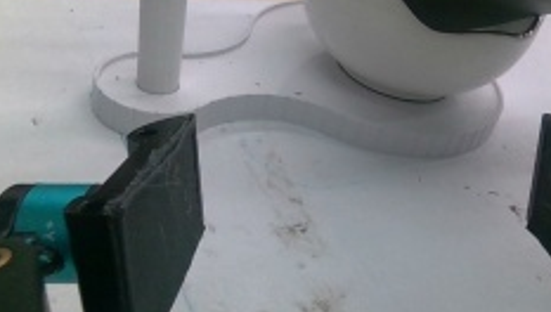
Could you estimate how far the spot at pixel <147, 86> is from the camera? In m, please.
0.247 metres
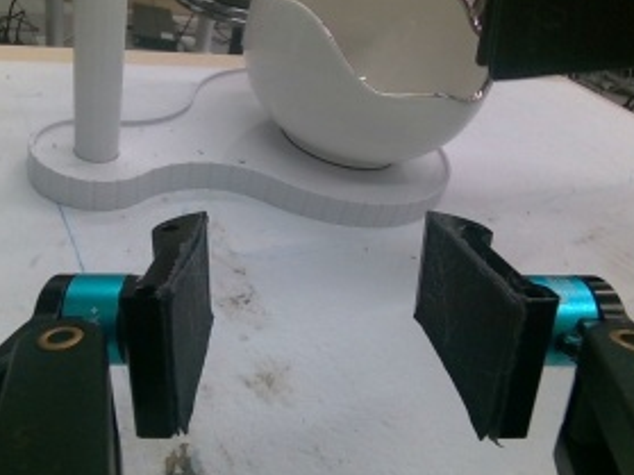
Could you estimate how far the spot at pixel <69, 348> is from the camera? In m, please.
0.064 metres
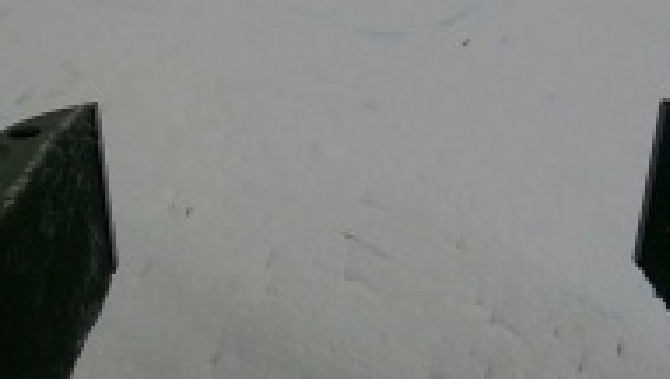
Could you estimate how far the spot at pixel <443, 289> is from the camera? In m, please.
0.173 metres
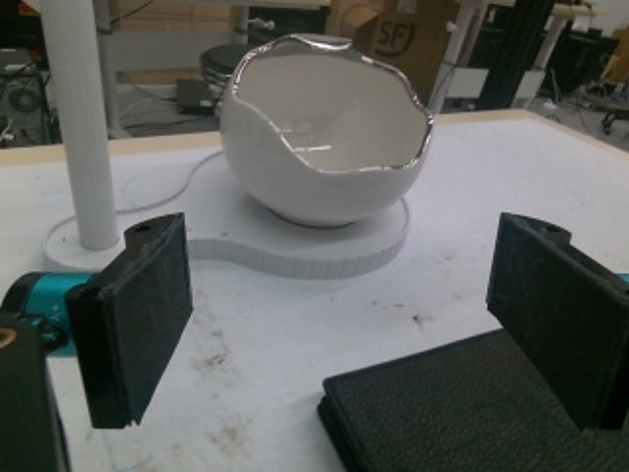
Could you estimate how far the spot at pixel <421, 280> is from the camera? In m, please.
0.283 metres
